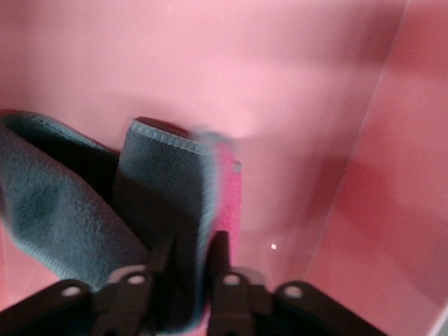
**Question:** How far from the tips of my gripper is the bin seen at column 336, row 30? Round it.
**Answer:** 0.13 m

